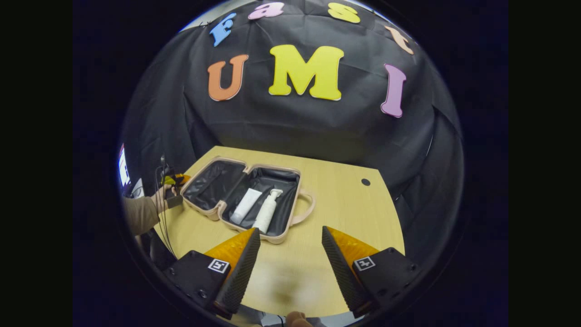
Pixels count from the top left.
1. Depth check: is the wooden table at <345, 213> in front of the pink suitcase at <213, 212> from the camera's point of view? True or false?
False.
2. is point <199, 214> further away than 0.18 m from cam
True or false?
True.
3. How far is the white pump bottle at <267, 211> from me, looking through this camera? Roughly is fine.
Around 0.45 m.
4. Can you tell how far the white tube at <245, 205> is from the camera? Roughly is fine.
Around 0.49 m.
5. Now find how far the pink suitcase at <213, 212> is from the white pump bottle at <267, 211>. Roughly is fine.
Around 0.19 m.
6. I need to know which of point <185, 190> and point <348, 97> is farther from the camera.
Point <348, 97>.
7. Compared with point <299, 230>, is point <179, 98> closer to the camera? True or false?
False.
